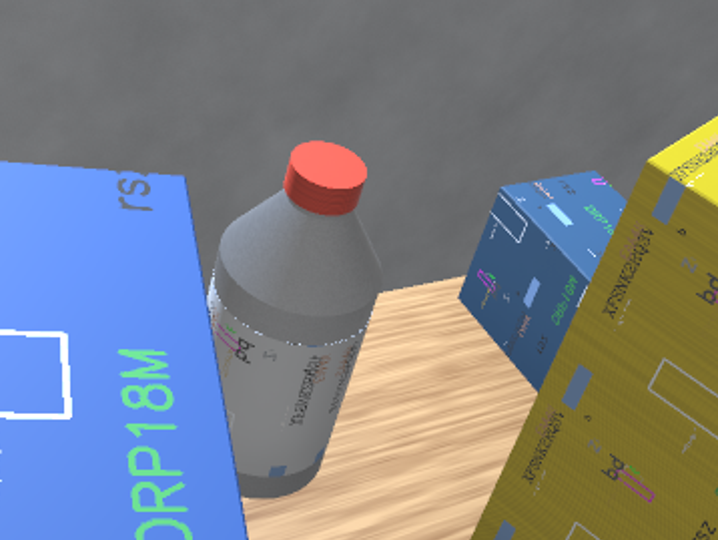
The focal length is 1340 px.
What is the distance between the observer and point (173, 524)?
29.1cm

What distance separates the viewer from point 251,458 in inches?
22.46

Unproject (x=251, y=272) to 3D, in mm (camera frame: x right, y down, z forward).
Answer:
(-42, 1, 522)

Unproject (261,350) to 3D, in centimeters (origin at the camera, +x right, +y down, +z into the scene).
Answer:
(-3.9, 3.2, 53.3)

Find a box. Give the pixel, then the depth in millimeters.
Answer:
(81,494), 291 millimeters

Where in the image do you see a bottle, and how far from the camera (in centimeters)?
(293,318), 52.1 centimeters

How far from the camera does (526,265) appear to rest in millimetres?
677

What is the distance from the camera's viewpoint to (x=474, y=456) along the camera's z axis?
64.1 cm

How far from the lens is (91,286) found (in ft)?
1.128

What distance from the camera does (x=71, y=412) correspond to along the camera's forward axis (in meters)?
0.309

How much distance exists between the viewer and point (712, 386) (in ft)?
1.554

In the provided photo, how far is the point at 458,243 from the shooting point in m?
0.893
